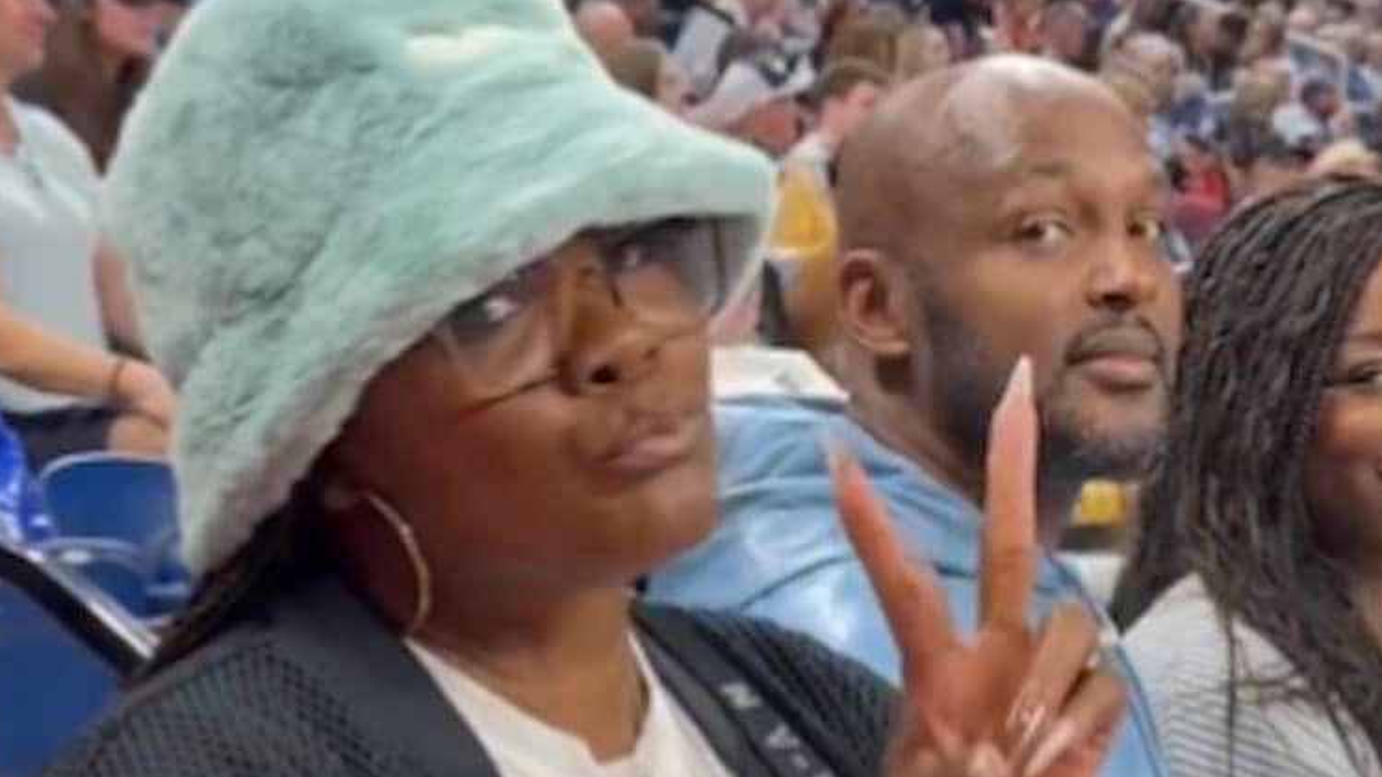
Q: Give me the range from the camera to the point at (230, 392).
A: 6.2 ft
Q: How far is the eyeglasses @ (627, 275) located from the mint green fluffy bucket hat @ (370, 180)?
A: 0.4 ft
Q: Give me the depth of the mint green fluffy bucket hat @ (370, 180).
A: 6.0 ft
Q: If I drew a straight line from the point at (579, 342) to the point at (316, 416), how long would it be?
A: 0.4 ft
